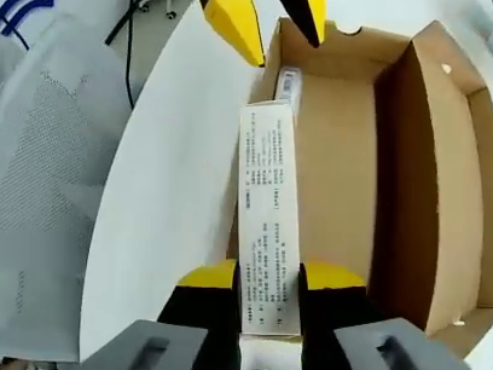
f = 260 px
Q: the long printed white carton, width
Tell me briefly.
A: roughly 2.7 centimeters
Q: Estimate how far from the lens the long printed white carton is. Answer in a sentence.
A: It's about 11.2 centimeters away.
